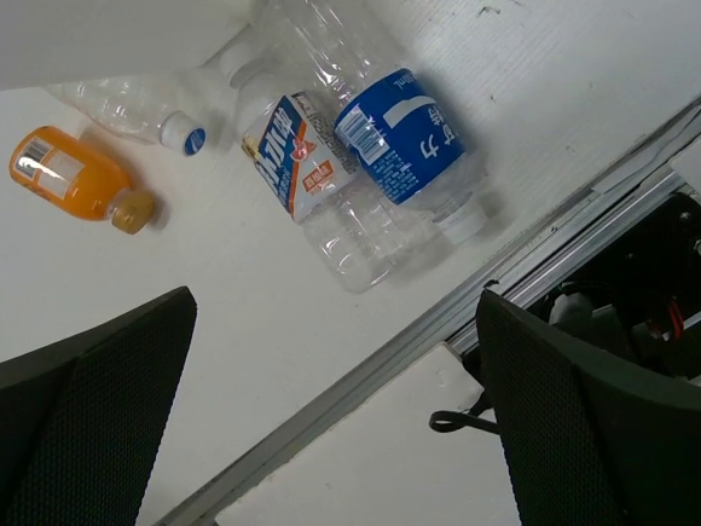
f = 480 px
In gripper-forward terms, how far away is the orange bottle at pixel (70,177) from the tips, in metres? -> 0.227
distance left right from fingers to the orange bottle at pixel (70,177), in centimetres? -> 24.9 to the left
